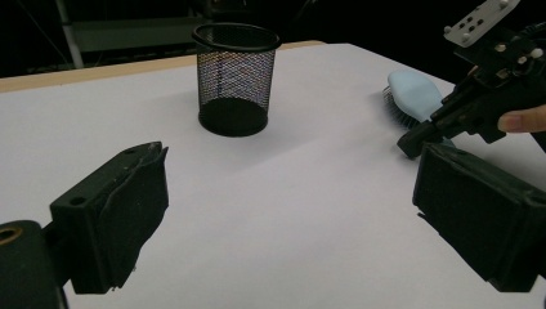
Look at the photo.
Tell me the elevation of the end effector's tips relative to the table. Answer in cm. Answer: 11.1 cm
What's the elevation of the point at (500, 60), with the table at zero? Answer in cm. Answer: 12.2 cm
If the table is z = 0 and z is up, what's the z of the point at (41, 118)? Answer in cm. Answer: 0.0 cm
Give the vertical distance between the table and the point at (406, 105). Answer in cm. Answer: 3.3 cm
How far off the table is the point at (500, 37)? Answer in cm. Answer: 13.8 cm
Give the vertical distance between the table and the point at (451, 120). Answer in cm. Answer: 6.1 cm
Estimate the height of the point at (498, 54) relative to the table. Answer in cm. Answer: 12.7 cm
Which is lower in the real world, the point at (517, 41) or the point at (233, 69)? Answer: The point at (233, 69)
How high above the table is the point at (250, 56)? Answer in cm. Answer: 9.1 cm
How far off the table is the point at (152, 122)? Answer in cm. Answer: 0.0 cm
